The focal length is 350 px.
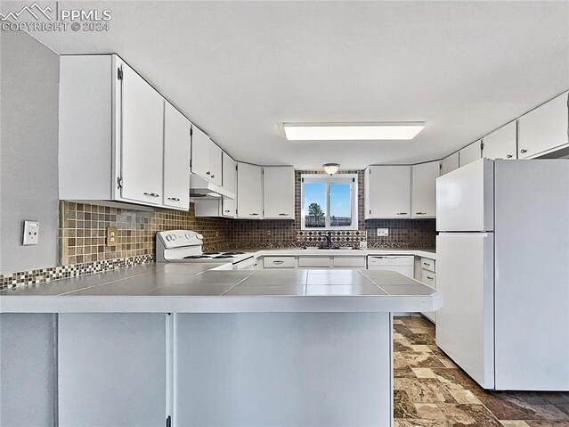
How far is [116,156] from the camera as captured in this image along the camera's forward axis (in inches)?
70.5

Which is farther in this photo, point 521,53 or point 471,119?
point 471,119

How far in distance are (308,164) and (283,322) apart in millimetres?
3522

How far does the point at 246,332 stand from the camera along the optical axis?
1.52m

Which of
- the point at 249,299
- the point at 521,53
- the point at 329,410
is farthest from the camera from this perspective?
the point at 521,53

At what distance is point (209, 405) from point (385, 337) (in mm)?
815

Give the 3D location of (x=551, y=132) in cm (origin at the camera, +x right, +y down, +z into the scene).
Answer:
(188, -57, 245)

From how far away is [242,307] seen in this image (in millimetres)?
1261

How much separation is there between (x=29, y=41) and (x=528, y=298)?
10.8 ft

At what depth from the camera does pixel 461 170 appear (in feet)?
9.17

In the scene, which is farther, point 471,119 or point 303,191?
point 303,191

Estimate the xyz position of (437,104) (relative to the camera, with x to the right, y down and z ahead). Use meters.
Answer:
(1.11, -0.79, 2.53)

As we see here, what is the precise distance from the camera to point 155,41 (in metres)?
1.69

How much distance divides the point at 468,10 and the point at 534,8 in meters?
0.27

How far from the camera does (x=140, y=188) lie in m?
2.02

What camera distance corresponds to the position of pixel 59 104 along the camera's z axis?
1814mm

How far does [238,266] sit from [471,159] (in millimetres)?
2660

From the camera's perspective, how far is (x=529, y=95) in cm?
237

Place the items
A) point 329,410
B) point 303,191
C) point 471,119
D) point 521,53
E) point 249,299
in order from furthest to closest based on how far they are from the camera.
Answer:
point 303,191 → point 471,119 → point 521,53 → point 329,410 → point 249,299

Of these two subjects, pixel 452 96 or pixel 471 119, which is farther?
pixel 471 119

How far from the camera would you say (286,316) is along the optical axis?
4.99 ft

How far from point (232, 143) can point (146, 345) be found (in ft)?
8.37

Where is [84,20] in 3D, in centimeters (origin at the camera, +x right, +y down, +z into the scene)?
(-88, -84, 153)
